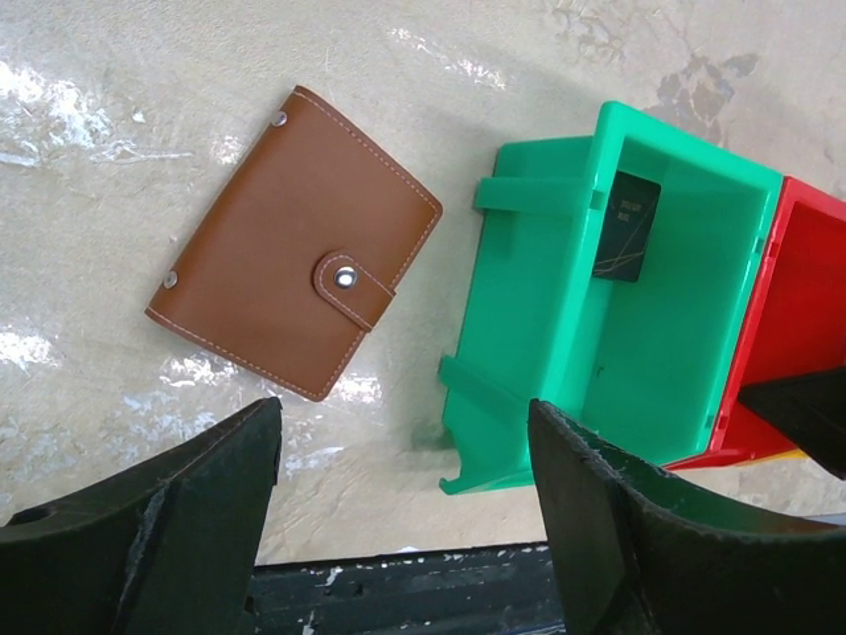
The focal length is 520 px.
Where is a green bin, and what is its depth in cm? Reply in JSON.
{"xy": [629, 356], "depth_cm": 29.7}
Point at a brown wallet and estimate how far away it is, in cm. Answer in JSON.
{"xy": [295, 261], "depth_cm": 20.3}
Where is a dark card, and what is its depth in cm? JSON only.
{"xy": [632, 201], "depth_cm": 26.3}
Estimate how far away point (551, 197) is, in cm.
20.5
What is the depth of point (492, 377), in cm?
24.0
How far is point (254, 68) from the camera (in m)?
0.196
